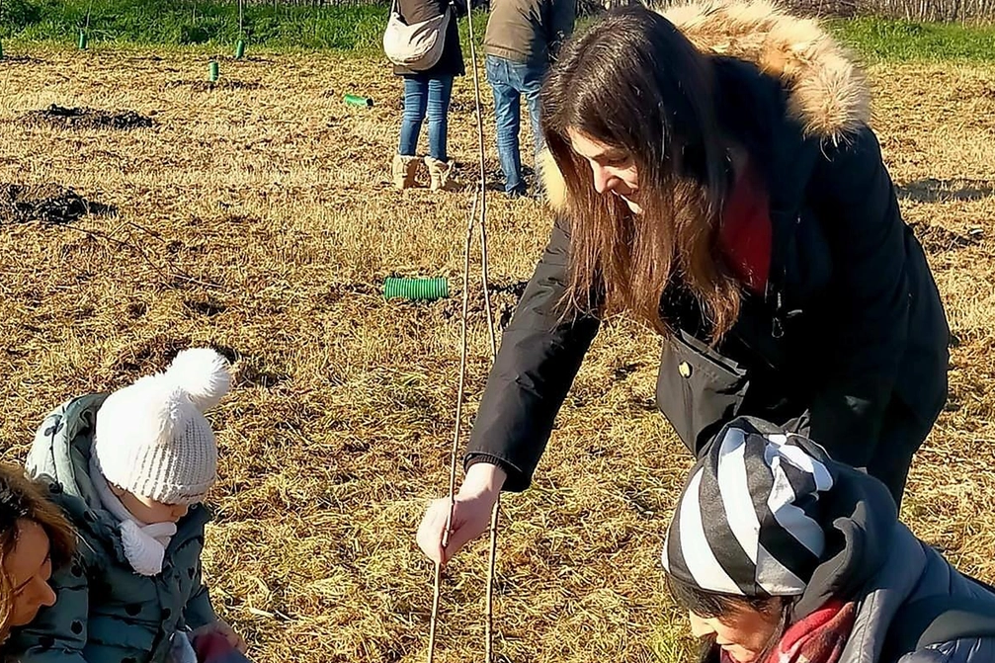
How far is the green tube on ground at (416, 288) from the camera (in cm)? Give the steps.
Edges: (383, 289), (449, 290)
Physical size ~ 28.1 cm
Size in the image = sqrt((449 - 383)**2 + (290 - 289)**2) = 66 px
Focal length ~ 1330 px
Depth = focal length * physical size / size in the image = 1330 * 28.1 / 66 = 566.3 cm
